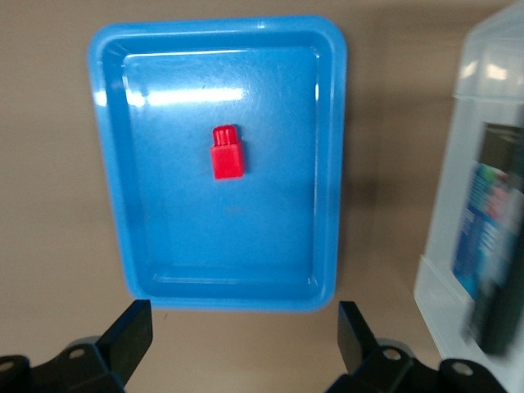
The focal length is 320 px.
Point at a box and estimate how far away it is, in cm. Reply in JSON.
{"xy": [492, 123], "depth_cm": 27.2}
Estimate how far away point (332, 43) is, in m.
0.30
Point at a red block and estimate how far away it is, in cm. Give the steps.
Location: (226, 154)
Edges: (223, 125), (230, 179)
Apparent span = √((230 − 223)² + (179 − 125)²) = 54 px
Actual span ≈ 5.6 cm
Depth = focal length × actual span / apparent span = 320 × 5.6 / 54 = 33.2 cm
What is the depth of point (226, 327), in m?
0.44
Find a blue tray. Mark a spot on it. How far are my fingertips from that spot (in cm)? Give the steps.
Where the fingertips would meet: pixel (244, 320), depth ≈ 16.4 cm
Blue tray: pixel (115, 204), depth ≈ 36.8 cm
Forward = object depth − fingertip depth = 36.8 − 16.4 = 20.4 cm
Right of the fingertips ≈ -16.4 cm
Down from the fingertips ≈ -5.7 cm
Distance = √(forward² + right² + down²) = √(20.4² + (-16.4)² + (-5.7)²) = 26.8 cm
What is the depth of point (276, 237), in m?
0.39
